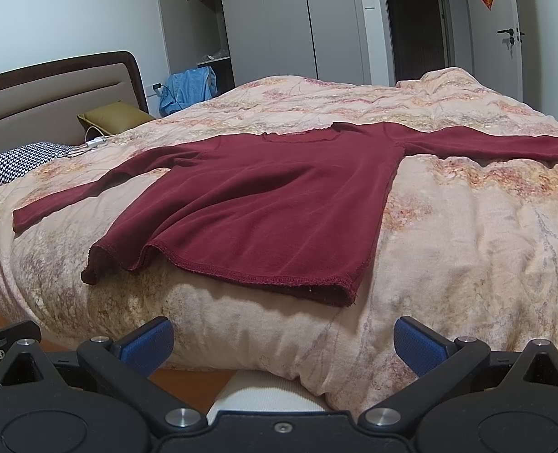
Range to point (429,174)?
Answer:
0.414 m.
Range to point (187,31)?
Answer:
2.988 m.
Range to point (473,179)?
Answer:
0.398 m.
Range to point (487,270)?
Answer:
0.254 m.
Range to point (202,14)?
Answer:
3.170 m.
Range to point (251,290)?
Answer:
0.295 m.
